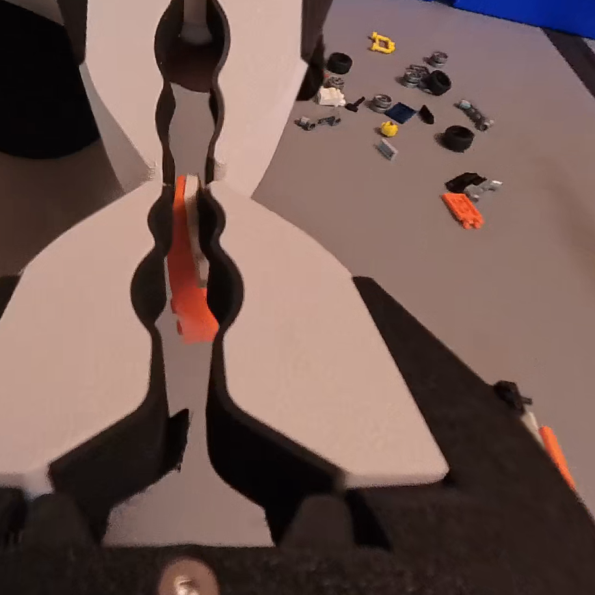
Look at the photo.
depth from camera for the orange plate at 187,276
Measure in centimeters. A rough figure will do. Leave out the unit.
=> 14
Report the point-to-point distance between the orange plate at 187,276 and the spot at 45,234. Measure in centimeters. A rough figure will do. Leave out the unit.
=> 16
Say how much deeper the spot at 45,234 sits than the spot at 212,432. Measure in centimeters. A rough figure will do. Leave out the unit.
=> 18
